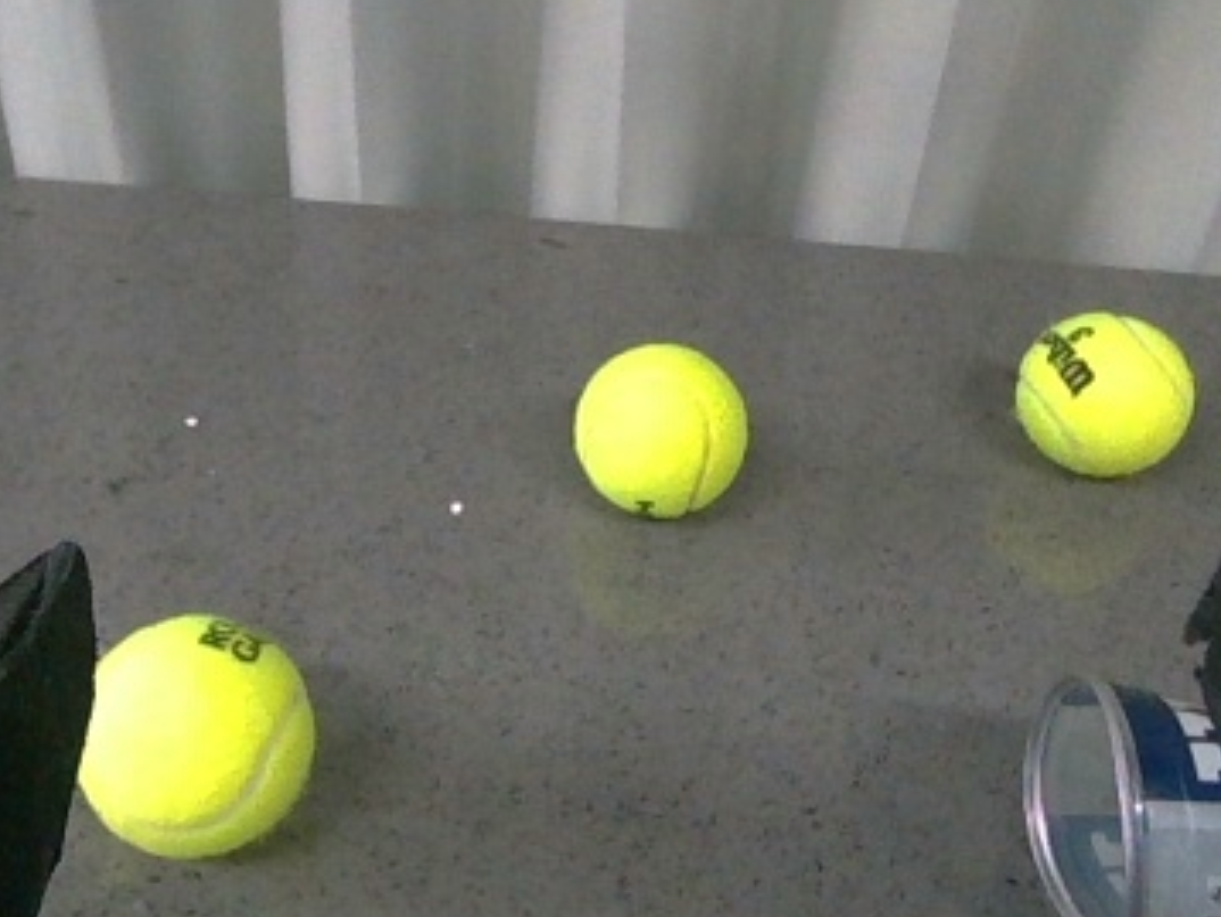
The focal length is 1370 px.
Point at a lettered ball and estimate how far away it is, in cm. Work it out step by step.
Position in the image: (1103, 383)
Edge pixels: (1018, 393), (1195, 393)
Span in pixels = 1195 - 1018 = 177 px
Actual span ≈ 6.8 cm
Distance = focal length · actual span / span in pixels = 1370 · 6.8 / 177 = 52.6 cm
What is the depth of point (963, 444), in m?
0.589
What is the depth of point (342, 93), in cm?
70.4
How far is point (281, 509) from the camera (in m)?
0.524
